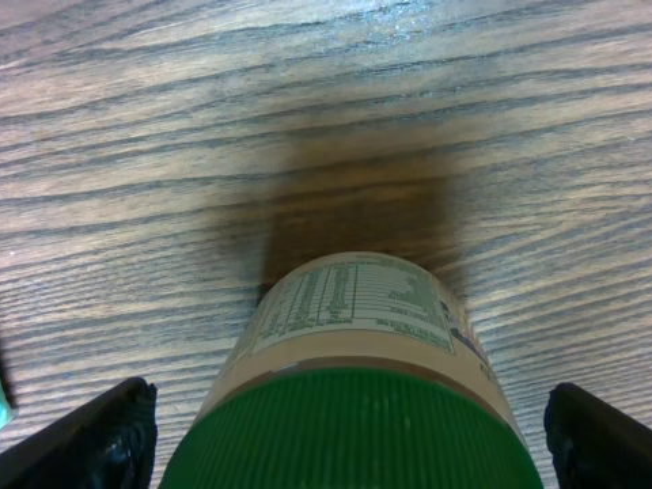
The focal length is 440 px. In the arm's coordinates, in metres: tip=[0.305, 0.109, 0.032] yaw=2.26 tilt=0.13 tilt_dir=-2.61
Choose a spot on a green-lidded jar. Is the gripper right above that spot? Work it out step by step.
Green-lidded jar: pixel (356, 333)
Spot straight below the gripper: (360, 318)
Gap right in the picture ≈ -0.001 m
Gap up in the picture ≈ 0.023 m (measured parallel to the ground, though from here the point appears below the landing spot)
Picture right, in the arm's axes = (cos(yaw), sin(yaw)) = (cos(2.26), sin(2.26)) = (-0.636, 0.772)
Picture up, in the arm's axes = (-sin(yaw), cos(yaw)) = (-0.772, -0.636)
Move = gap right · picture right + gap up · picture up = -0.001 · (-0.636, 0.772) + 0.023 · (-0.772, -0.636) = (-0.017, -0.015) m
Target = tip + move = (0.305, 0.109) + (-0.017, -0.015) = (0.288, 0.094) m
Length of the move = √((-0.017)² + (-0.015)²) = 0.023 m
Lined up (within 0.02 m)? 0.023 ≥ 0.02, so no
